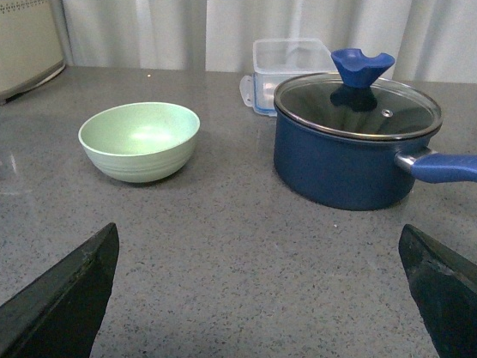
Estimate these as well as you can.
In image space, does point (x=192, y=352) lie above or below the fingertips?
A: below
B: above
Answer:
A
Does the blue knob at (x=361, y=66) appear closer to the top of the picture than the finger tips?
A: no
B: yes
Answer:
B
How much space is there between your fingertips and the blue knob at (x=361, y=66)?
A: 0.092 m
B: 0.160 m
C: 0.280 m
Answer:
C
